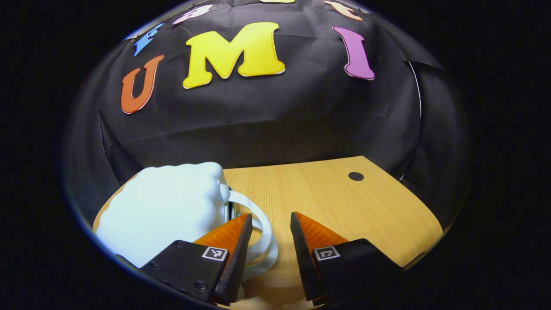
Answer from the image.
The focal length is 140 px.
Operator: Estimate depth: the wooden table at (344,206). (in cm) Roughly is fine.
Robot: Depth: 26 cm.
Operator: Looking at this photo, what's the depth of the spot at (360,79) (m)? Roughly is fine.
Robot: Around 0.34 m.
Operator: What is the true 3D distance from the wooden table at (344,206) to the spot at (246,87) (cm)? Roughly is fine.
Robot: It comes to 44 cm.
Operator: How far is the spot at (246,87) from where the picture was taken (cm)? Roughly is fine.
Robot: Depth: 34 cm.
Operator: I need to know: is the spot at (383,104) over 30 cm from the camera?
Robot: yes
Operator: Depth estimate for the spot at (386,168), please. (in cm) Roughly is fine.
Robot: It's roughly 49 cm from the lens.
